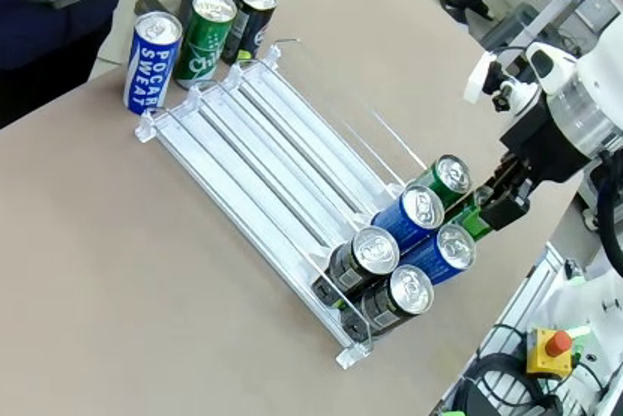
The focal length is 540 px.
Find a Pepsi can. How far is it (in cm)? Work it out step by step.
Position in the image: (416, 214)
Edges: (396, 200), (426, 234)
Size in pixels = √((426 - 396)² + (234 - 200)²) = 45 px
Actual size ≈ 4.7 cm
Depth = focal length × actual size / size in pixels = 540 × 4.7 / 45 = 56.4 cm
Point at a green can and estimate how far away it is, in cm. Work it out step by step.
Position in the image: (446, 177)
Edges: (432, 165), (461, 198)
Size in pixels = √((461 - 432)² + (198 - 165)²) = 44 px
Actual size ≈ 4.9 cm
Depth = focal length × actual size / size in pixels = 540 × 4.9 / 44 = 60.1 cm
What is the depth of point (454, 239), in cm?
54.6
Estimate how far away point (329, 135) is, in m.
0.72
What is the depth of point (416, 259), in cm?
57.4
